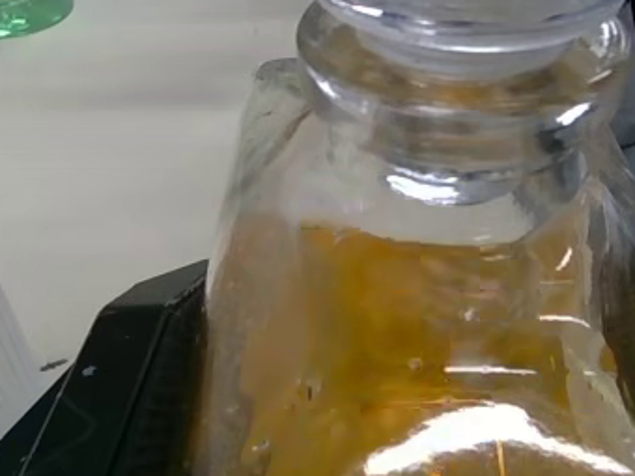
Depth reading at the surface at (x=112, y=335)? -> 3 inches
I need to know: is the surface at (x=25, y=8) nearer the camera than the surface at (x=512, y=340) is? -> No
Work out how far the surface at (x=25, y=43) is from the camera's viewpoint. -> 14 inches
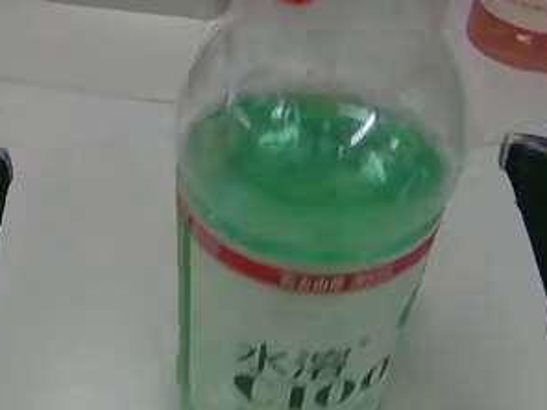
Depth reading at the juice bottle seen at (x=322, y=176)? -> 5 inches
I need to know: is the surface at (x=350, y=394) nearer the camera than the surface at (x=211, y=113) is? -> No
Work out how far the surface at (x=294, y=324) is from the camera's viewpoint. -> 7 inches
